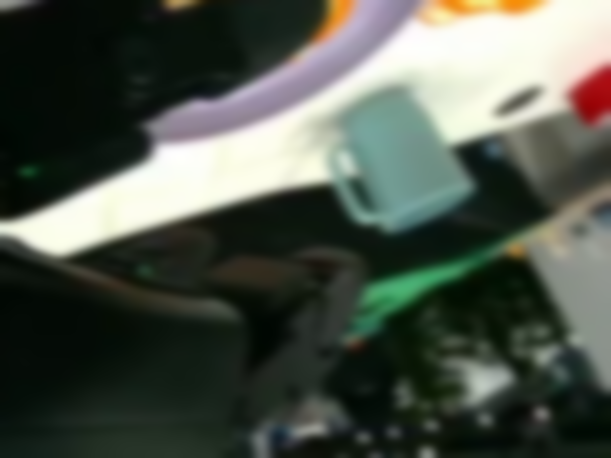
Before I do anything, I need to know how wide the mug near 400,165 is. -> 9.4 cm
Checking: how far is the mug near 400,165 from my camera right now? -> 40.9 cm
